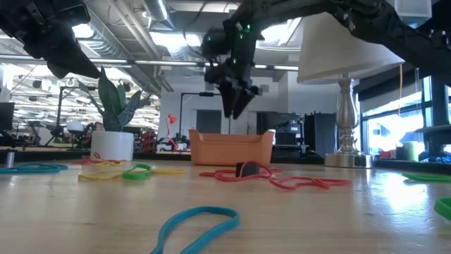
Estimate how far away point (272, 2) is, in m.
0.53
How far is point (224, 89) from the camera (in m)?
0.53
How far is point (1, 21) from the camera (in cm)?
31.8
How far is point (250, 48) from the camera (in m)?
0.54
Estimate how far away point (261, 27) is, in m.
0.57
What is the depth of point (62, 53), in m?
0.34
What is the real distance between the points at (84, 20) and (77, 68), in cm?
10.5
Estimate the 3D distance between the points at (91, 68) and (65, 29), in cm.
6.1
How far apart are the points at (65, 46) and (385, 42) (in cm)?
56.6
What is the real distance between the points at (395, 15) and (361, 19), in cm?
5.5
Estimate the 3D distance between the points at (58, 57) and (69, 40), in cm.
3.0
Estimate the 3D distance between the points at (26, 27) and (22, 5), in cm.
4.9
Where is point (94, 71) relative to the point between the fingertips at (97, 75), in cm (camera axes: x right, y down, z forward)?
-0.1, -0.4, -0.6
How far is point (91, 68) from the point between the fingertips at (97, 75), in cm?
1.2
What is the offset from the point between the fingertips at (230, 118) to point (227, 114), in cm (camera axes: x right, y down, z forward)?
-0.9, -0.8, -2.1
